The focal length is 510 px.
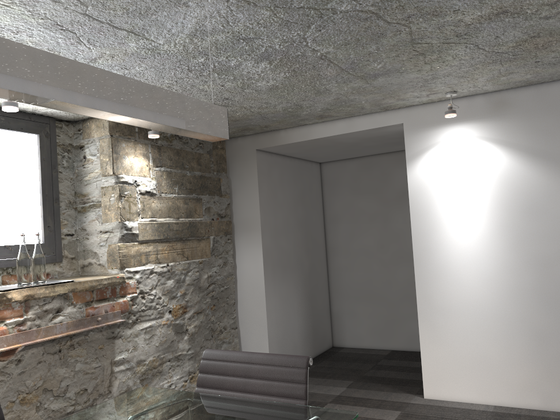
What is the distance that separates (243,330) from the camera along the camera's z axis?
4.49 metres

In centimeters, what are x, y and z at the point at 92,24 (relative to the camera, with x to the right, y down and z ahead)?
(-74, -73, 201)

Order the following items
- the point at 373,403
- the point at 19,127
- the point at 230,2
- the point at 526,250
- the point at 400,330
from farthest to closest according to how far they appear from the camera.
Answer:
the point at 400,330 → the point at 373,403 → the point at 526,250 → the point at 19,127 → the point at 230,2

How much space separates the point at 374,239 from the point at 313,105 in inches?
85.9

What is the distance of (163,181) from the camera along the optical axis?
12.4 ft

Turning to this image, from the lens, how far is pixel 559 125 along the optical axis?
3340 millimetres

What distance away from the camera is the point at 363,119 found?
3976 mm

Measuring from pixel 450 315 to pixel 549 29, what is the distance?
203 centimetres

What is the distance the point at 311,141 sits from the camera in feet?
14.0

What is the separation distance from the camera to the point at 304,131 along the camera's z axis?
422 cm

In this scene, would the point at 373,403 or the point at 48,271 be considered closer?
the point at 48,271

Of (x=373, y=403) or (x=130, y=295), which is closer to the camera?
(x=130, y=295)

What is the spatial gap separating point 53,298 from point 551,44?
2996 millimetres

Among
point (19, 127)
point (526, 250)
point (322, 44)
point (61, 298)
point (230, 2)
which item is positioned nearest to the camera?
point (230, 2)

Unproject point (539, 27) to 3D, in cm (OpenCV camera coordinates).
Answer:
(120, -84, 238)

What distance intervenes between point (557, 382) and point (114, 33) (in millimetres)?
3336

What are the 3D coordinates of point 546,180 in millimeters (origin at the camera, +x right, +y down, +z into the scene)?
(1749, -193, 3374)

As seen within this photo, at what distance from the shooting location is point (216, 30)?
2158mm

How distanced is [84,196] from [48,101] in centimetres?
244

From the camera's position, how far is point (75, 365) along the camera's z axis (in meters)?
2.99

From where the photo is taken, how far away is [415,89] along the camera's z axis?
131 inches

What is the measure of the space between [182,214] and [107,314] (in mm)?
1041
